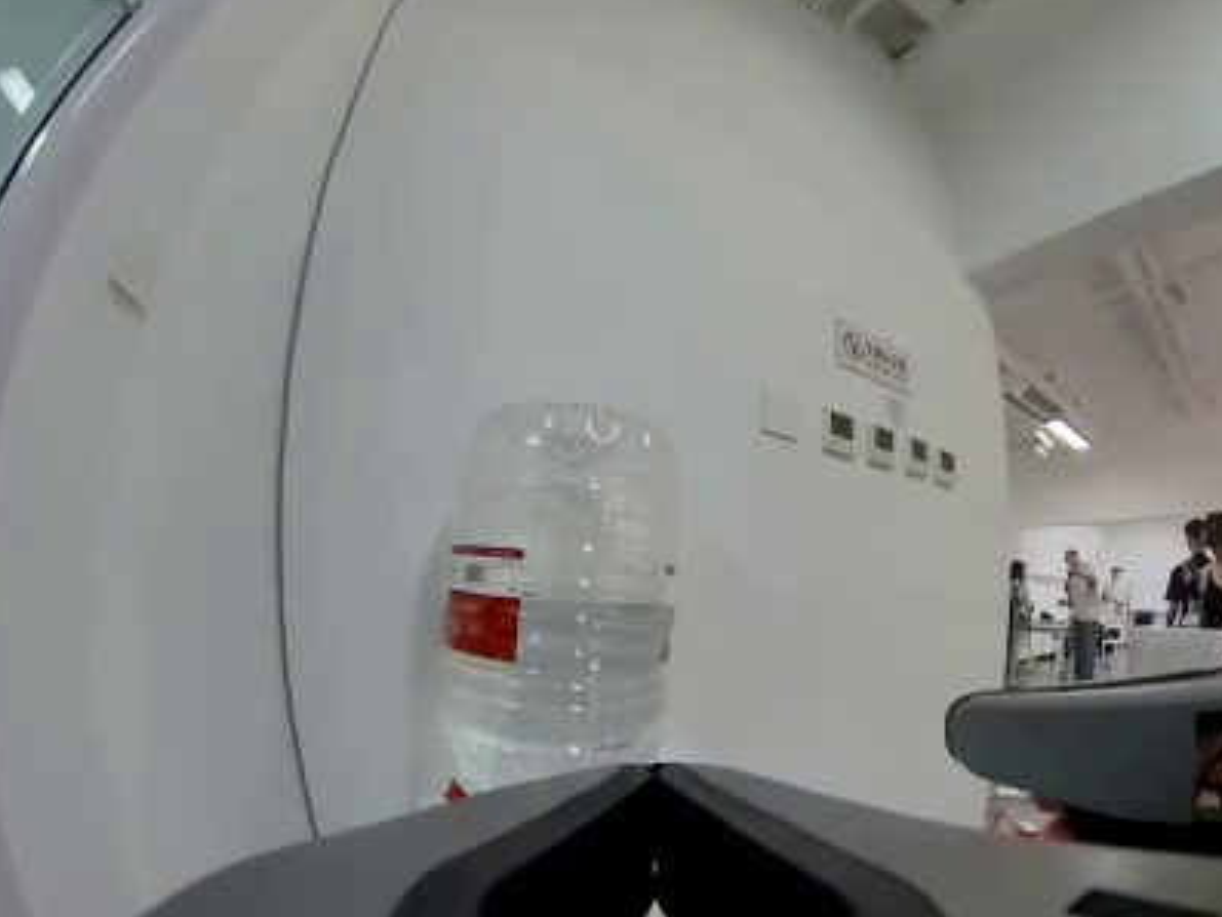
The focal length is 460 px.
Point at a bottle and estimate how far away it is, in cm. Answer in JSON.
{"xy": [555, 601], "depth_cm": 41.6}
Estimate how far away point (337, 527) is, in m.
0.527
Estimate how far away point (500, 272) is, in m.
0.637
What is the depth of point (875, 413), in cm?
99.7
